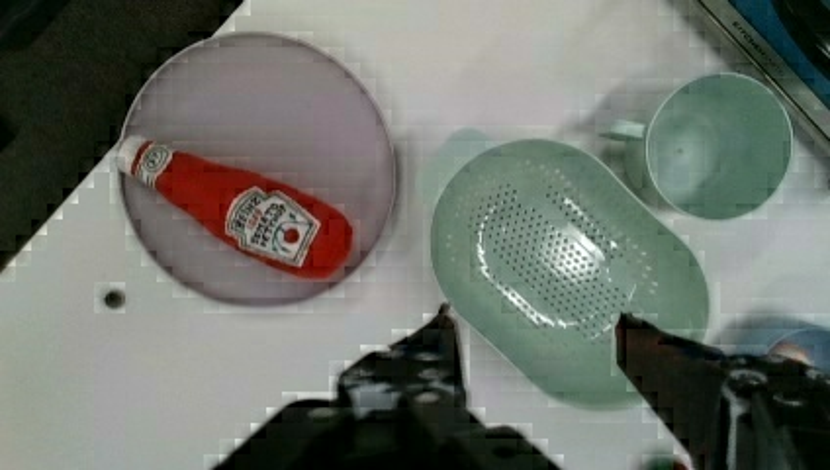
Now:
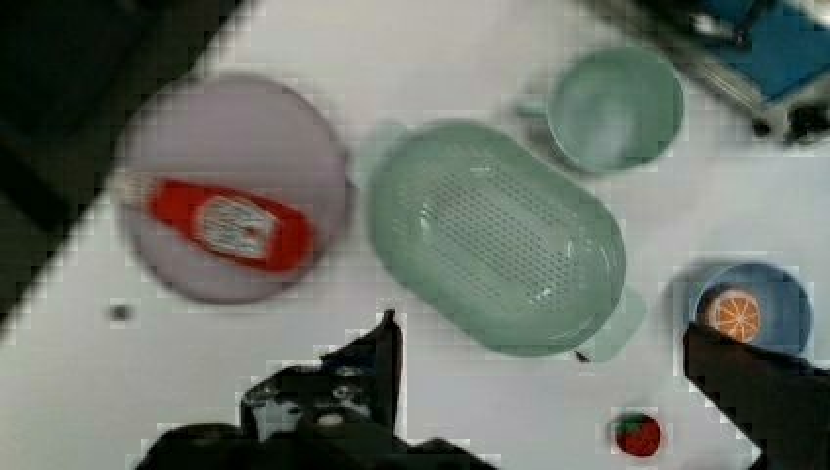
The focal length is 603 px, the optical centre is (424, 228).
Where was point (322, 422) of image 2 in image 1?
on the gripper
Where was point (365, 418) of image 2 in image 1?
on the gripper
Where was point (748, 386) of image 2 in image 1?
on the gripper
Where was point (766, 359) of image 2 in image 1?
on the gripper
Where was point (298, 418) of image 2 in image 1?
on the gripper
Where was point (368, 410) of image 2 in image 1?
on the gripper
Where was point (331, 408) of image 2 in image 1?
on the gripper
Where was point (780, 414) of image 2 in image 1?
on the gripper
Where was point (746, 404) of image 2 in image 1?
on the gripper
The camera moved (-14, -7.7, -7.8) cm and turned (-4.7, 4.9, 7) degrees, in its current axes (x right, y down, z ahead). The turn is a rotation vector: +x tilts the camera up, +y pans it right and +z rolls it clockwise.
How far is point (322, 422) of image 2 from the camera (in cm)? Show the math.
In image 1: it moves with the camera, so can't triangulate
Depth ~ 10.1 cm
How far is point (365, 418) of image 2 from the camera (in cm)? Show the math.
In image 1: it moves with the camera, so can't triangulate
Depth ~ 10.3 cm
